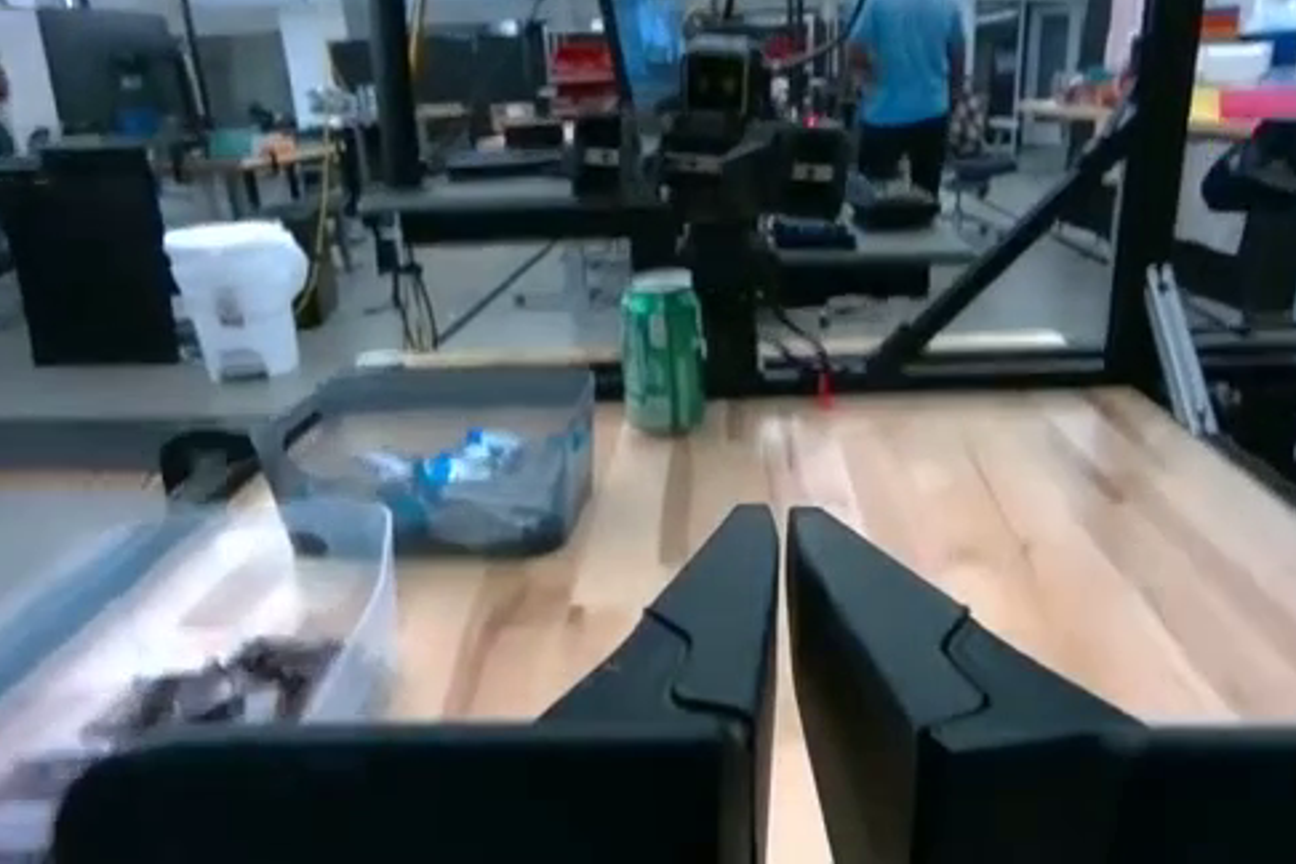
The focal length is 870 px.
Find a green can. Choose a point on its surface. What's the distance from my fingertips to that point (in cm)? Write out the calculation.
Where the fingertips would meet: pixel (784, 543), depth ~ 11.0 cm
Green can: pixel (665, 356), depth ~ 67.6 cm
Ahead = object depth - fingertip depth = 67.6 - 11.0 = 56.6 cm
Right of the fingertips ~ -4.0 cm
Down from the fingertips ~ -4.7 cm
Straight-line distance = sqrt(ahead**2 + right**2 + down**2) = sqrt(56.6**2 + (-4.0)**2 + (-4.7)**2) = 56.9 cm
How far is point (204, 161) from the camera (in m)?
4.084
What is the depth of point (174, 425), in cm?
314.5
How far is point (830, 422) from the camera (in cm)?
71.6
